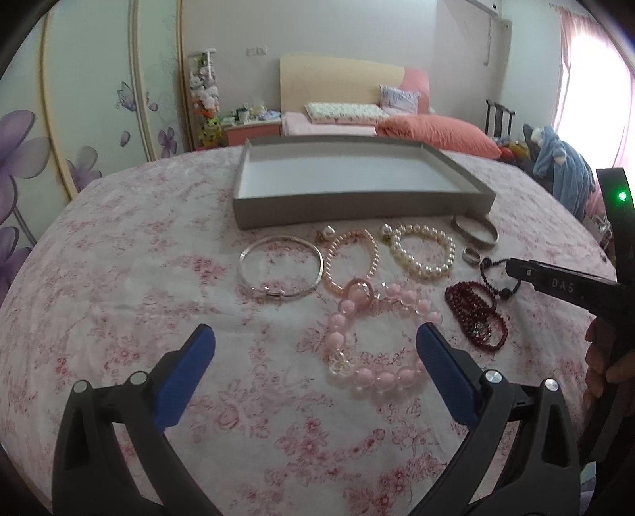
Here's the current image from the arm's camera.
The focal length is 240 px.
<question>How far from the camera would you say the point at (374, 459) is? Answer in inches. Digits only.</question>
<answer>3.8</answer>
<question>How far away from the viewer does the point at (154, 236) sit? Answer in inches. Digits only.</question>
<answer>8.8</answer>
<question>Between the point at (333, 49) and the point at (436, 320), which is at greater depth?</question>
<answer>point at (333, 49)</answer>
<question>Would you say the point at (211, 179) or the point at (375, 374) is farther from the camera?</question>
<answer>point at (211, 179)</answer>
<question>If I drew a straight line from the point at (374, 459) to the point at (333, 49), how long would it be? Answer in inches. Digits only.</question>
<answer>98.3</answer>
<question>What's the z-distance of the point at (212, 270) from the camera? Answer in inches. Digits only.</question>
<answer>7.6</answer>
